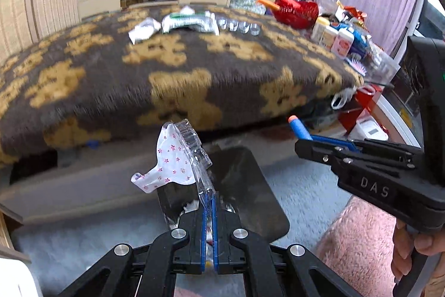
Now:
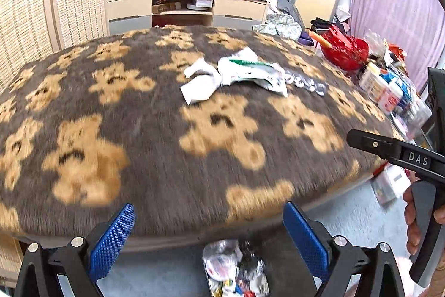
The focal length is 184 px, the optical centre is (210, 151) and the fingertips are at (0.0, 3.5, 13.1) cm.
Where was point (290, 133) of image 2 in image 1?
[213, 50]
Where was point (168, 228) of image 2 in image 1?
[105, 104]
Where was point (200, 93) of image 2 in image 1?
[141, 34]
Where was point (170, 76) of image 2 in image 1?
[124, 33]
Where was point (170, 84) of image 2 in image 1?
[124, 37]
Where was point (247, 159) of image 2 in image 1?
[171, 61]
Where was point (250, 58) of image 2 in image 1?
[188, 13]
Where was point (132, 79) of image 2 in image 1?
[96, 39]
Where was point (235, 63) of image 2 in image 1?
[175, 18]
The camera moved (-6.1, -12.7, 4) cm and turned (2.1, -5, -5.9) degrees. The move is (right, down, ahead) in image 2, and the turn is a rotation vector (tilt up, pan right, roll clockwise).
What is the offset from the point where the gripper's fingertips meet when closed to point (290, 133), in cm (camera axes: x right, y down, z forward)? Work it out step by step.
In image 1: (213, 50)
Lens distortion: too large to triangulate
Depth ~ 22.8 cm
Right of the camera ~ 10.7 cm
Down from the camera ~ -2.3 cm
From the fingertips = (right, down, depth) - fingertips = (10.7, -2.3, 22.8) - (0.0, 3.5, 13.1) = (10.7, -5.8, 9.7) cm
Would closing now pinch that exact spot? no
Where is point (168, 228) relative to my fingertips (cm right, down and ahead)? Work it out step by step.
In image 1: (105, 104)
Lens distortion: too large to triangulate
Depth ~ 15.2 cm
Right of the camera ~ -3.7 cm
Down from the camera ~ 6.9 cm
From the fingertips = (right, down, depth) - fingertips = (-3.7, 6.9, 15.2) - (0.0, 3.5, 13.1) = (-3.7, 3.4, 2.1) cm
Would closing now pinch that exact spot? no
